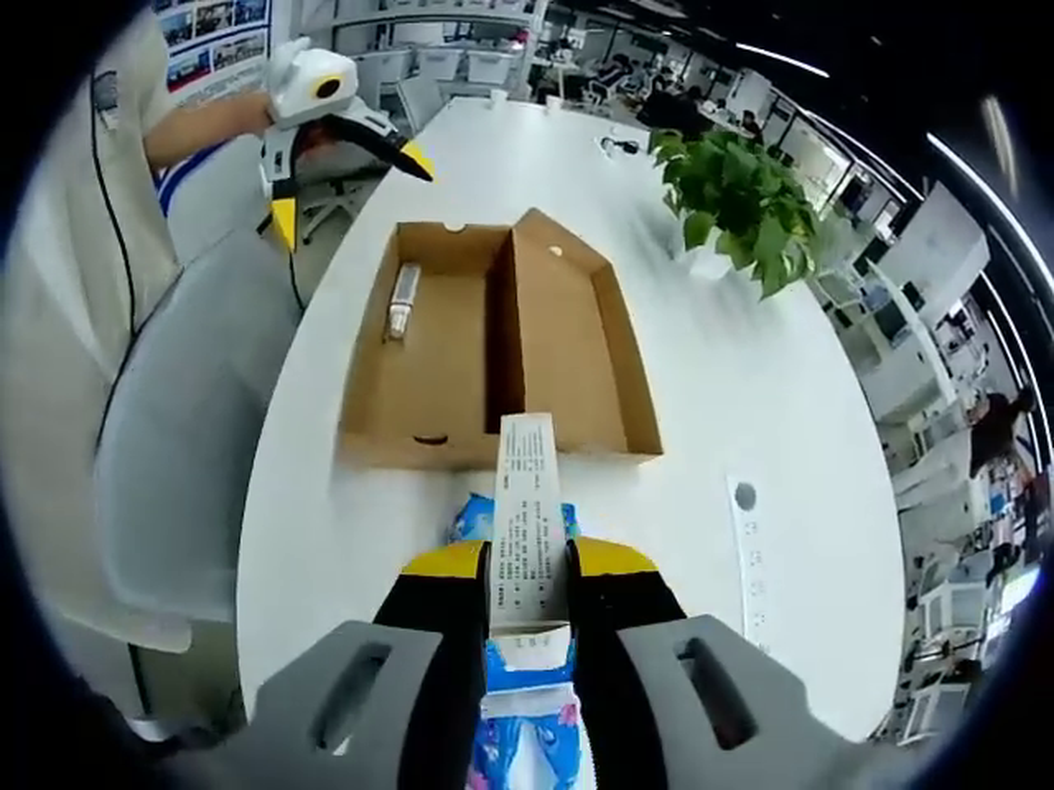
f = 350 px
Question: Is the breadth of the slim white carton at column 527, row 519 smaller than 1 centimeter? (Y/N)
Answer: N

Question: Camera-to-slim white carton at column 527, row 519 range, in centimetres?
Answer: 12.7 centimeters

